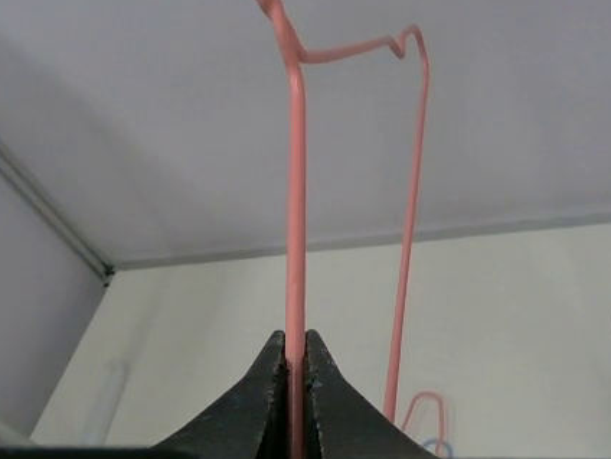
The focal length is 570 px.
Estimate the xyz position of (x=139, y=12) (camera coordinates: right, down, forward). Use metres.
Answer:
(-0.207, -0.269, 0.716)

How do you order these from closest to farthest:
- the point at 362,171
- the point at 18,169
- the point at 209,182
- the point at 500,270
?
the point at 500,270 < the point at 362,171 < the point at 209,182 < the point at 18,169

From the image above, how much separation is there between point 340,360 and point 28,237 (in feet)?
1.992

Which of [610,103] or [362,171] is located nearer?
[610,103]

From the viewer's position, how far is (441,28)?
2.128ft

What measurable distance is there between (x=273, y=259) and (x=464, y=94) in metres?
0.413

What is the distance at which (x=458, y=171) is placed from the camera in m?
0.782

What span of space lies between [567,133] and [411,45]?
0.738ft

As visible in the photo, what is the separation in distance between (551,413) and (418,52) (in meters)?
0.438

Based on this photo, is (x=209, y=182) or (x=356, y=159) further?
(x=209, y=182)

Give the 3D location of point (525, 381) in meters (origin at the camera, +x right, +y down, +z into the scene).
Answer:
(0.253, 0.175, 0.637)

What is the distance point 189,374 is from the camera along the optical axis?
83.4 cm

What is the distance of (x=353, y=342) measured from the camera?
765 millimetres

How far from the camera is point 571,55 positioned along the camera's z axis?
0.638 m

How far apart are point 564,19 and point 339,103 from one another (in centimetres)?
27.6

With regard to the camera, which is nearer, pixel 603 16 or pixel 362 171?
pixel 603 16

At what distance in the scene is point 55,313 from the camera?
1.021 m

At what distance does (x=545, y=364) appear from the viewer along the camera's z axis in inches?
25.26

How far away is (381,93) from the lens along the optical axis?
72.5 cm

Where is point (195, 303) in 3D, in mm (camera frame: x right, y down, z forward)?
(-184, 125, 940)

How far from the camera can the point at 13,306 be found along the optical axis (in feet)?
3.098

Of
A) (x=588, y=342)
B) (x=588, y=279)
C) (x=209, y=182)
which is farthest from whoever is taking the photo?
(x=209, y=182)

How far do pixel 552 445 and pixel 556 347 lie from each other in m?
0.122
